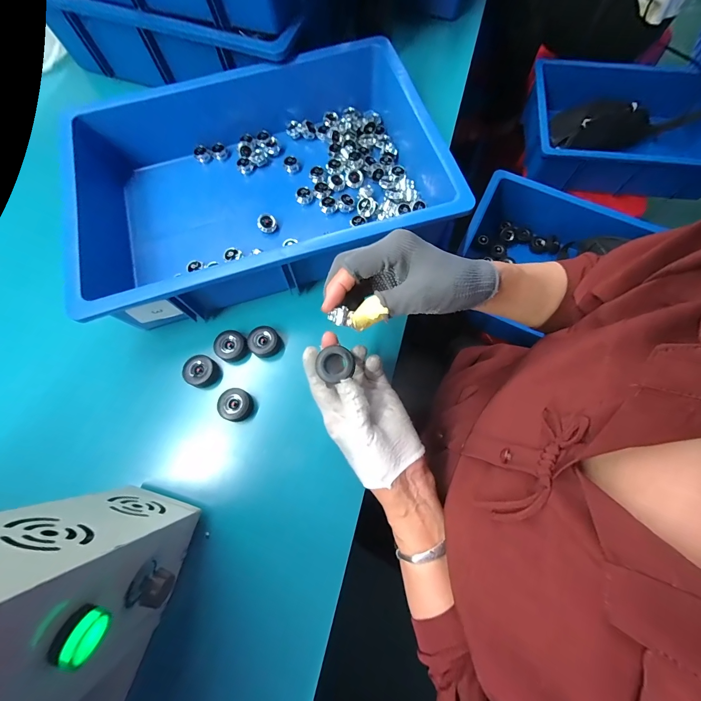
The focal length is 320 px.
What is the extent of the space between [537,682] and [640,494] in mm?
132

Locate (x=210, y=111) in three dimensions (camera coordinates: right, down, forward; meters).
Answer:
(-0.201, -0.342, 0.461)

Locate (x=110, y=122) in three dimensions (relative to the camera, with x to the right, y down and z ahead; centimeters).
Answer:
(-31.7, -30.2, 42.6)

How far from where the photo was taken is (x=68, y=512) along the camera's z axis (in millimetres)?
245

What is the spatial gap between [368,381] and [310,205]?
27.8 cm

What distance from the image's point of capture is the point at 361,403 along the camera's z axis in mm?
310

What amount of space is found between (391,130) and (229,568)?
2.159ft

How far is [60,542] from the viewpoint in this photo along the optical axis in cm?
20.6

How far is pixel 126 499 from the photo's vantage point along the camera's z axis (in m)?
0.303

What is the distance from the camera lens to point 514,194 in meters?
0.651

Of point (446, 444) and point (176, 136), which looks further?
point (176, 136)

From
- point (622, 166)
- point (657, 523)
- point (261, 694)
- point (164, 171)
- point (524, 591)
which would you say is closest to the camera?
point (657, 523)

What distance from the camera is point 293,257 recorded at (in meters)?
0.346

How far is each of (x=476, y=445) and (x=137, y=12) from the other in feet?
2.288

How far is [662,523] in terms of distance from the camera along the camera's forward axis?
0.546 feet

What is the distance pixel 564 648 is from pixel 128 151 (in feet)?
2.299

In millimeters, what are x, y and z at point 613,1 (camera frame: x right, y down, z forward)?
(577, -765, 706)

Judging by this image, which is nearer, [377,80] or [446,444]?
[446,444]

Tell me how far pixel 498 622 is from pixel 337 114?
2.071ft

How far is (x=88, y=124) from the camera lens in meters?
0.420

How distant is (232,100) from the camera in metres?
0.456

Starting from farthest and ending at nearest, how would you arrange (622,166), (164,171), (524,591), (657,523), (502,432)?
(622,166) > (164,171) > (502,432) > (524,591) > (657,523)
